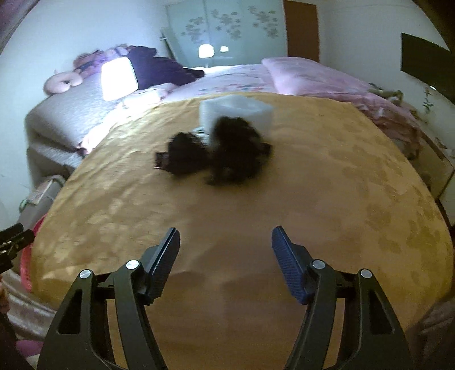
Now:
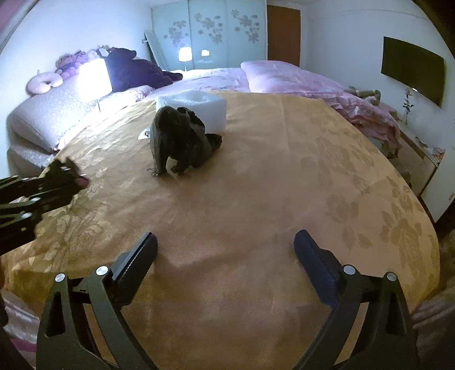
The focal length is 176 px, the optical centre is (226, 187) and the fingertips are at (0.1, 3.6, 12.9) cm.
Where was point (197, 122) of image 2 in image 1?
[253, 132]
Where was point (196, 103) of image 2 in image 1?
[246, 112]
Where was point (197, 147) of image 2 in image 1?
[253, 157]
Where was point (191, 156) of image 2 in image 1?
[247, 166]
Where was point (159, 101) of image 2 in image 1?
[205, 107]
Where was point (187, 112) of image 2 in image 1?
[243, 123]
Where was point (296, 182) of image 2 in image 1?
[340, 192]
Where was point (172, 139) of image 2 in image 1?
[226, 147]
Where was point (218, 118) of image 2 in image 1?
[267, 127]
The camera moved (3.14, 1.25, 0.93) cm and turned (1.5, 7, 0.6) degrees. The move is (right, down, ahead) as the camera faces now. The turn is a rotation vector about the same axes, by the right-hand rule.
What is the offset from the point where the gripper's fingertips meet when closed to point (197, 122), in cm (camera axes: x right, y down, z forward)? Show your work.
Match in image 1: (253, 132)
Lens distortion: too large to triangulate
Depth by eye: about 14.7 cm
Right of the camera: about -2.6 cm
Down from the camera: about -5.8 cm
Offset = (right, down, depth) - fingertips = (-2.6, -5.8, 14.7) - (0.1, 3.6, 12.9) = (-2.7, -9.4, 1.8) cm
Between the fingers? no
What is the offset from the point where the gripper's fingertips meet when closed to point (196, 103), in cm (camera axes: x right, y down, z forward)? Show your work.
Match in image 1: (246, 112)
Lens distortion: too large to triangulate
Depth by eye: about 17.0 cm
Right of the camera: about -3.2 cm
Down from the camera: about -8.9 cm
Offset = (right, down, depth) - fingertips = (-3.2, -8.9, 17.0) - (0.1, 3.6, 12.9) = (-3.3, -12.5, 4.1) cm
Between the fingers? no
